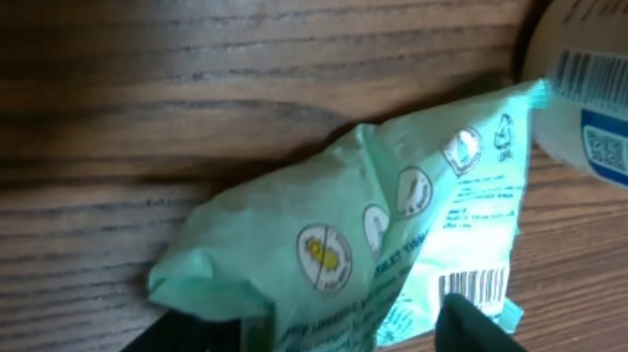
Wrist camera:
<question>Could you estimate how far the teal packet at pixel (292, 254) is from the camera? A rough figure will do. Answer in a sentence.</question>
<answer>The teal packet appears at a camera distance of 4 in.</answer>
